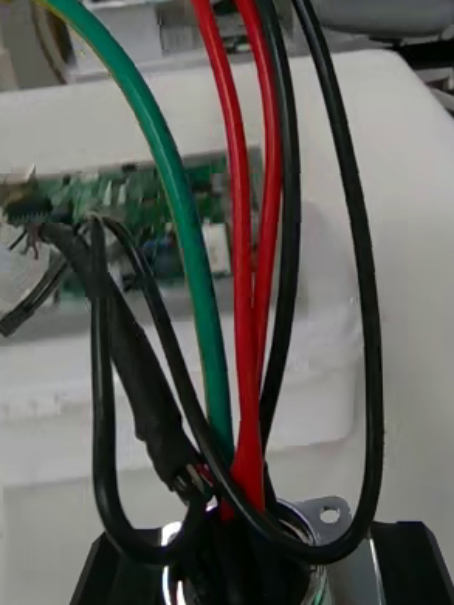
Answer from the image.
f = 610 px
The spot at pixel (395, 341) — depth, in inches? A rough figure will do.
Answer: 19 in
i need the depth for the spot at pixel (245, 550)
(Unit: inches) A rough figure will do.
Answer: 4 in
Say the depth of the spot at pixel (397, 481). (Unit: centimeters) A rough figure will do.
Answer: 39 cm
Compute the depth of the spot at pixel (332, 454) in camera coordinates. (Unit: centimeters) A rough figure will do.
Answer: 42 cm
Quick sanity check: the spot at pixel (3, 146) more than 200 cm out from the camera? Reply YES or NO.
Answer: NO
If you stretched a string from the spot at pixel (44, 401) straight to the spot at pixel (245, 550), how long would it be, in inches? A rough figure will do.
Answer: 11 in
